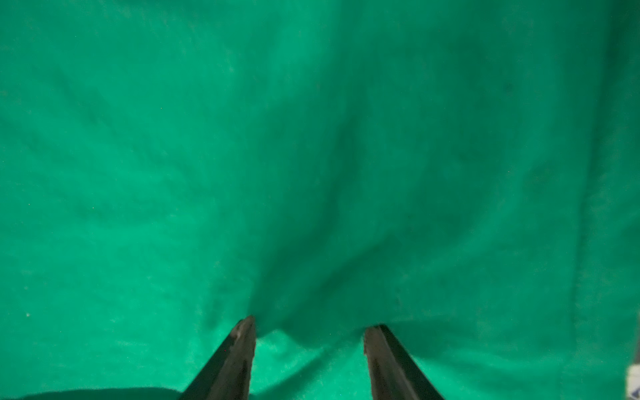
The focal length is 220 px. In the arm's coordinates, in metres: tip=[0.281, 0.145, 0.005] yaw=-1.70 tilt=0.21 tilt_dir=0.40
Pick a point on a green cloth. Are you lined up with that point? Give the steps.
Green cloth: pixel (330, 167)
Spot straight below the gripper: (311, 330)
Error right in the picture ≈ 0.006 m
Error up in the picture ≈ 0.065 m
Picture right, in the arm's axes = (cos(yaw), sin(yaw)) = (cos(-1.70), sin(-1.70)) = (-0.129, -0.992)
Picture up, in the arm's axes = (-sin(yaw), cos(yaw)) = (0.992, -0.129)
Move = error right · picture right + error up · picture up = 0.006 · (-0.129, -0.992) + 0.065 · (0.992, -0.129) = (0.064, -0.014) m
Goal = tip + move = (0.281, 0.145) + (0.064, -0.014) = (0.345, 0.131) m
Distance to move = √(0.064² + (-0.014)²) = 0.066 m
Lined up (within 0.02 m)? 0.066 ≥ 0.02, so no
